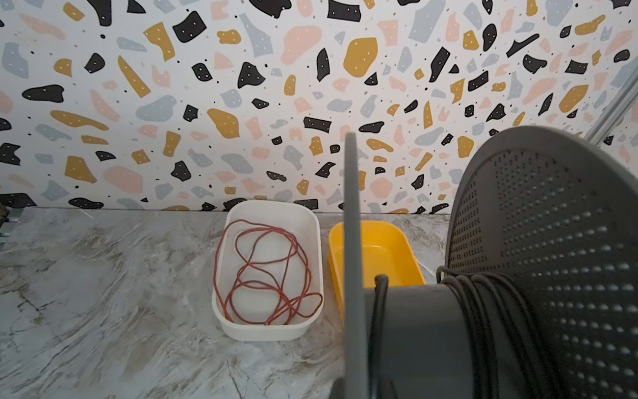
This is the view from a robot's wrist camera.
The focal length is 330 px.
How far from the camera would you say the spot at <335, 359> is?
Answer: 524 millimetres.
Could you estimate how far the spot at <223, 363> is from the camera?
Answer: 502 millimetres.
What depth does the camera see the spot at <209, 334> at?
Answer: 528 millimetres.
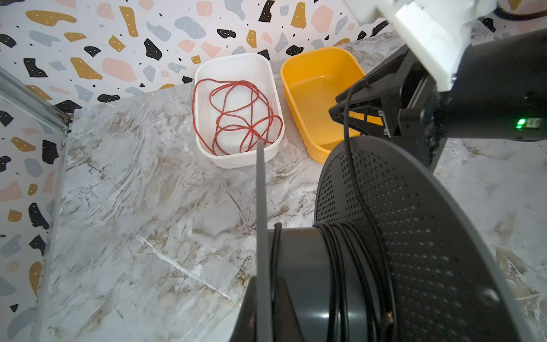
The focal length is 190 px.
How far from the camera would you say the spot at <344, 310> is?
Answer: 95 millimetres.
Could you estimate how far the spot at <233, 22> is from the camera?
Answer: 428 millimetres.
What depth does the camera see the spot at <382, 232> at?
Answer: 99 millimetres.
